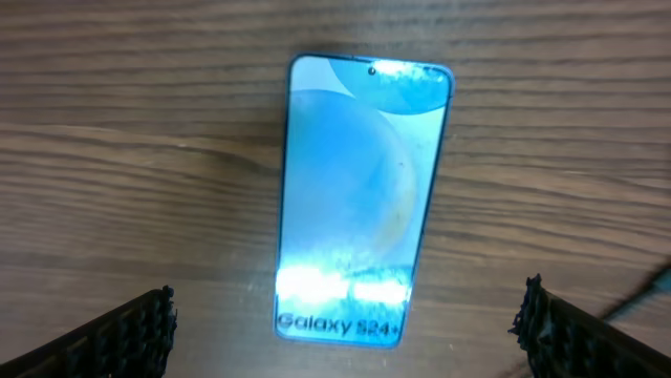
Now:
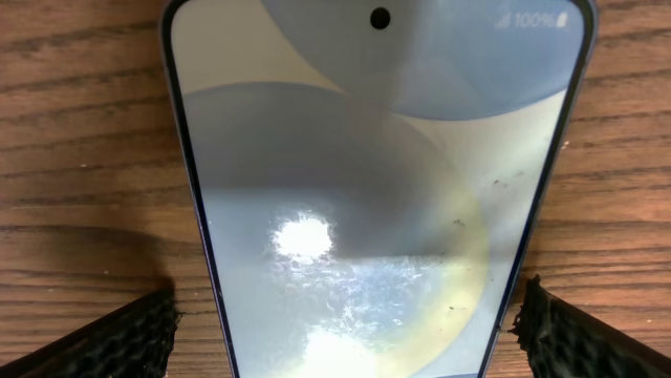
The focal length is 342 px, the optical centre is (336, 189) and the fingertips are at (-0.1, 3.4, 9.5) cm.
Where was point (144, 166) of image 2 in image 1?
[261, 124]
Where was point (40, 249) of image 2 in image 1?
[198, 162]
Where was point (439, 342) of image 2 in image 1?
[394, 236]
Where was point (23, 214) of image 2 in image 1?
[197, 142]
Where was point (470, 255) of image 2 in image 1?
[407, 184]
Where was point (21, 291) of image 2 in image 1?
[178, 186]
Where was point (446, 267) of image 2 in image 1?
[396, 190]
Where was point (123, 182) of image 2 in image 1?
[249, 131]
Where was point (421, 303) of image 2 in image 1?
[384, 211]
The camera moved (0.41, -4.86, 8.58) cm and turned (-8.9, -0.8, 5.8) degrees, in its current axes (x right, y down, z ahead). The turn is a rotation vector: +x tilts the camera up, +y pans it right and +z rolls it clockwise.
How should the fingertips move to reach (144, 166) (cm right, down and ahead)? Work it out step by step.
Same point in image 1: (261, 124)
Lens distortion: small
Without the rotation = (261, 124) rotated by (8.9, 0.8, -5.8) degrees = (254, 75)
Disparity in x = 254 - 144 = 110 px
Pixels from centre = 254 - 336 = -82 px
Depth = (focal length · move right - pixels from centre · move ahead) / disparity = (342 · 0.41 - (-82) · 8.58) / 110 = (140.22 - (-703.56)) / 110 = 843.78 / 110 = 7.7 cm
Right of the camera = (x - centre x) · depth / focal length = (144 - 336) · 7.7 / 342 = -4.3 cm
Down from the camera = (y - centre y) · depth / focal length = (166 - 189) · 7.7 / 342 = -0.5 cm
From the fingertips = (right, down, depth) - fingertips = (-4.3, -0.5, 7.7) - (-0.1, 3.4, 9.5) = (-4.2, -3.9, -1.8) cm
If I closed now, would that point be between the fingertips? no
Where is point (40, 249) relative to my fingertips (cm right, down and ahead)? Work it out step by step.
Same point in image 1: (198, 162)
Lens distortion: small
Without the rotation = (198, 162) rotated by (8.9, 0.8, -5.8) degrees = (196, 122)
Disparity in x = 196 - 40 = 156 px
Pixels from centre = 196 - 336 = -140 px
Depth = (focal length · move right - pixels from centre · move ahead) / disparity = (342 · 0.41 - (-140) · 8.58) / 156 = (140.22 - (-1201.2)) / 156 = 1341.42 / 156 = 8.6 cm
Right of the camera = (x - centre x) · depth / focal length = (40 - 336) · 8.6 / 342 = -7.4 cm
Down from the camera = (y - centre y) · depth / focal length = (249 - 189) · 8.6 / 342 = 1.5 cm
From the fingertips = (right, down, depth) - fingertips = (-7.4, 1.5, 8.6) - (-0.1, 3.4, 9.5) = (-7.3, -1.9, -0.9) cm
If I closed now, would that point be between the fingertips? no
